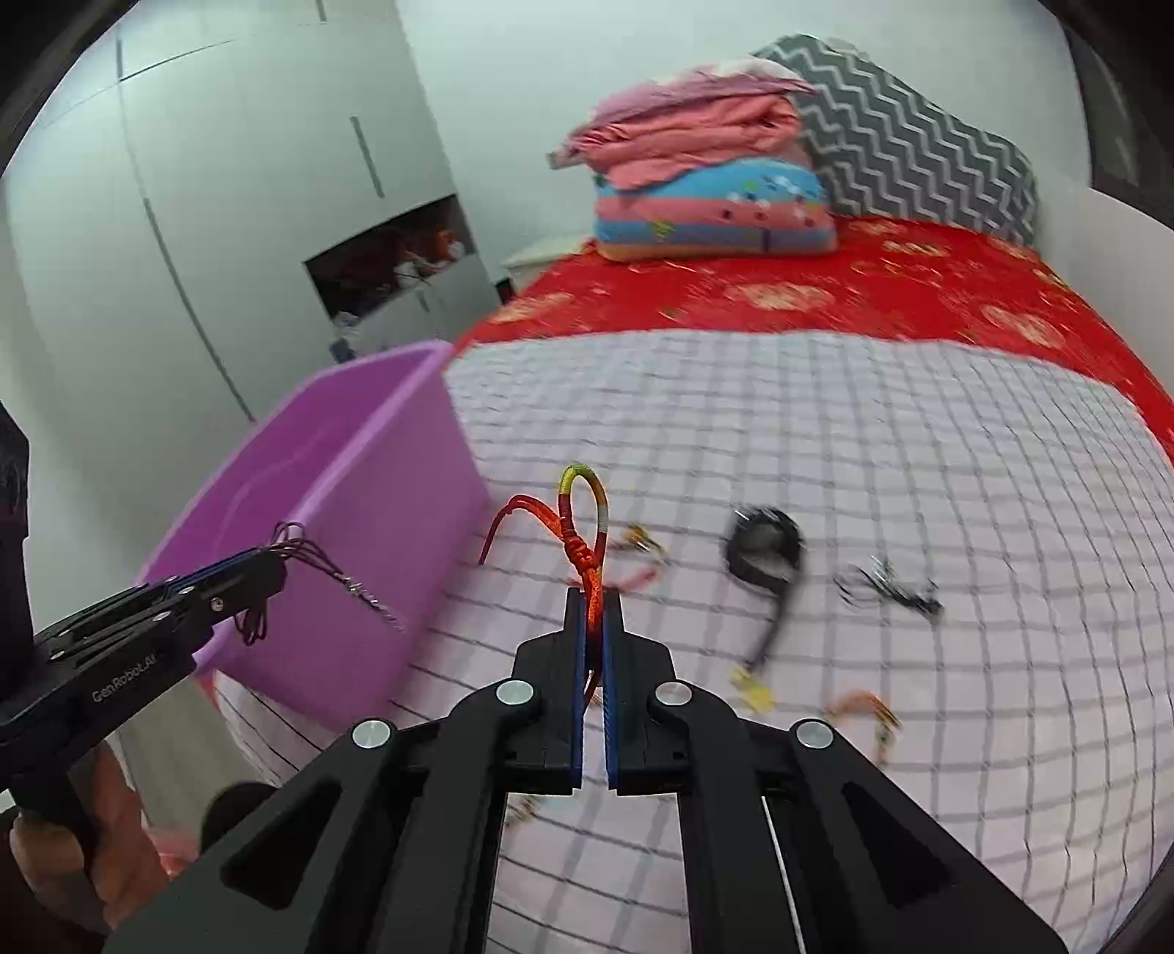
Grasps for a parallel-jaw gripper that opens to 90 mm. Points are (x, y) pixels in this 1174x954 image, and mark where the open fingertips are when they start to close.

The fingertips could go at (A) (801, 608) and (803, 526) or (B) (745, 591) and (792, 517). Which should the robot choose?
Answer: B

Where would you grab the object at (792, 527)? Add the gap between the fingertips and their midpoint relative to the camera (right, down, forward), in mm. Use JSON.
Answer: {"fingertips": [[716, 550], [809, 544]], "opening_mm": 81, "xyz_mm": [144, 39, 353]}

